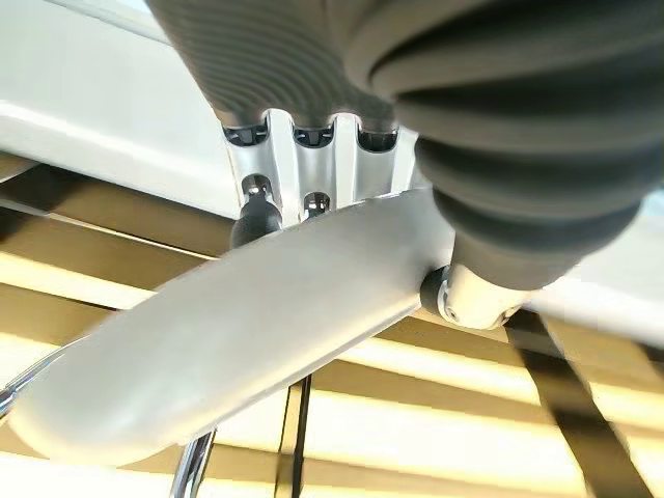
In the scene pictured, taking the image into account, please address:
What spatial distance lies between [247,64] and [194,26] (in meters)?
0.012

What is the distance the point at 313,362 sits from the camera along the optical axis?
10.7 cm

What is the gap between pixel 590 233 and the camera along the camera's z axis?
0.058m

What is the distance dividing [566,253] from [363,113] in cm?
6.8

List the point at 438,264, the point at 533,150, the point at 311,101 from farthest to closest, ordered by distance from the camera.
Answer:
1. the point at 438,264
2. the point at 311,101
3. the point at 533,150

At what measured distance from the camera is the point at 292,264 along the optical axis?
101 mm

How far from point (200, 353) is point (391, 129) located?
0.100 m

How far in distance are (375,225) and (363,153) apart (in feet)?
0.139

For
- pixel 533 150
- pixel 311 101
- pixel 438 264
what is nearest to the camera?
pixel 533 150

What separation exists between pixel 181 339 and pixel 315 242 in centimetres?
4.8

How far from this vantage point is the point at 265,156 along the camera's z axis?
0.449 feet

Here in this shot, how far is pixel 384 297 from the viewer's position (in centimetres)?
11.0

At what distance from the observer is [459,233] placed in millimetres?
71

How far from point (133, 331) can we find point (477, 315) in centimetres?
10.1

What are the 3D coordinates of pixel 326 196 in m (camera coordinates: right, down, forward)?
(-0.006, -0.034, 0.157)

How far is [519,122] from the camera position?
4.5 cm

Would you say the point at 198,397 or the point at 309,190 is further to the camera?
the point at 309,190

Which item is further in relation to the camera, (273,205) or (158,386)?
(273,205)

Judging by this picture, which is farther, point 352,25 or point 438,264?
point 438,264

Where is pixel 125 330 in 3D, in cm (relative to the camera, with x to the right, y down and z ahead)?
(-6.2, 1.8, 9.5)

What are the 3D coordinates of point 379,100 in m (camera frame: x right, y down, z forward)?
(0.011, -0.045, 0.088)

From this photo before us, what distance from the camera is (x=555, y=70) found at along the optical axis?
0.133 feet

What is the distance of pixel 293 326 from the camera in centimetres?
9.9
